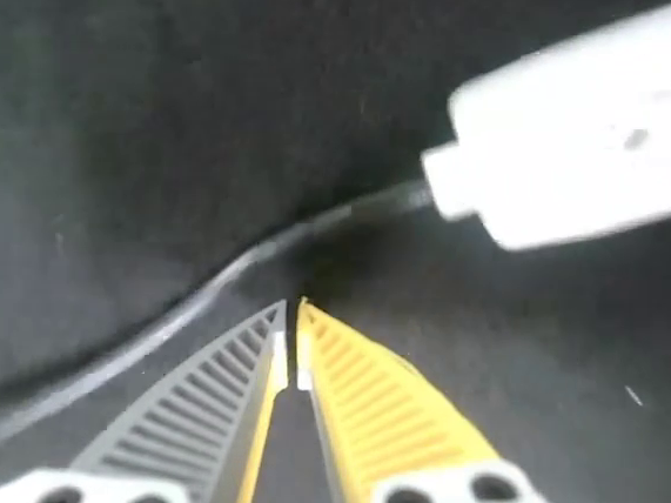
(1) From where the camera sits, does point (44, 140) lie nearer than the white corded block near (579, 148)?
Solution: No.
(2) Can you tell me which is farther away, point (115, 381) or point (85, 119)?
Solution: Point (115, 381).
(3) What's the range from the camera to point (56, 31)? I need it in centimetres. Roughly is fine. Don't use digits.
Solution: Eleven centimetres.
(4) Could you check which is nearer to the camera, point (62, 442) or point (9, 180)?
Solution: Point (9, 180).
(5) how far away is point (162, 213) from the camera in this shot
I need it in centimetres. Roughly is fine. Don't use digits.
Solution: Twelve centimetres.
